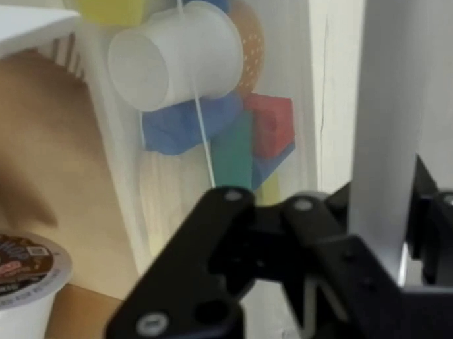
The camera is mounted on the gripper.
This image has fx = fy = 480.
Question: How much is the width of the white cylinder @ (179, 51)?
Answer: 4.2 centimeters

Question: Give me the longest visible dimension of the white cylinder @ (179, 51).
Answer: 6.2 centimeters

